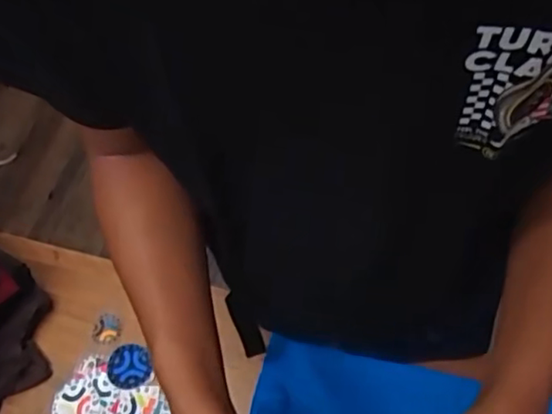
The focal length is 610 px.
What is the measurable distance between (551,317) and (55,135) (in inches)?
70.04

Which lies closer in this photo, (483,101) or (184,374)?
(483,101)

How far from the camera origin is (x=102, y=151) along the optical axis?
481mm

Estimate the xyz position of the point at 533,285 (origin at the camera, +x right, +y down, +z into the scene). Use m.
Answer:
(0.176, 0.054, 0.407)

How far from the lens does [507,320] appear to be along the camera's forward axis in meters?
0.409

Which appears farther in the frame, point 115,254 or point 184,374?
point 115,254

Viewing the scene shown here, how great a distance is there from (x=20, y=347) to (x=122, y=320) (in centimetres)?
12.2

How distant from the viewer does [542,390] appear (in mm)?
378

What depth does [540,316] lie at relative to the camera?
0.395 meters

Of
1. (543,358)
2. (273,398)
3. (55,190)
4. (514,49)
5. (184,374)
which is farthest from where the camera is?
(55,190)

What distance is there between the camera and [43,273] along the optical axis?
0.832m

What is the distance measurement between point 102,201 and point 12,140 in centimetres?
160.7

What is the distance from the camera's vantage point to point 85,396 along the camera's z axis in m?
0.747

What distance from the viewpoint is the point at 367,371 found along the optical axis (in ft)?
2.380

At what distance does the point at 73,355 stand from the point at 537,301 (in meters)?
0.584

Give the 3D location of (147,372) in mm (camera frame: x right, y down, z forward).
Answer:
(-156, 202, 752)

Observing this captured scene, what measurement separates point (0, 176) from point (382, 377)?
1.521 metres

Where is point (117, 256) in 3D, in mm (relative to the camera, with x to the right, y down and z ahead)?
(-121, 38, 473)

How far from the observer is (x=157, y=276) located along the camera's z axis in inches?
17.92

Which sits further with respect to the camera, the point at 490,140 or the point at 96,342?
the point at 96,342

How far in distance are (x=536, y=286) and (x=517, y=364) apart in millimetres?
57

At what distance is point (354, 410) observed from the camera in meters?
0.707

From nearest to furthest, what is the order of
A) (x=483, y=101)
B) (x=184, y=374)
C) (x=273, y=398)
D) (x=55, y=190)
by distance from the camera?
(x=483, y=101)
(x=184, y=374)
(x=273, y=398)
(x=55, y=190)
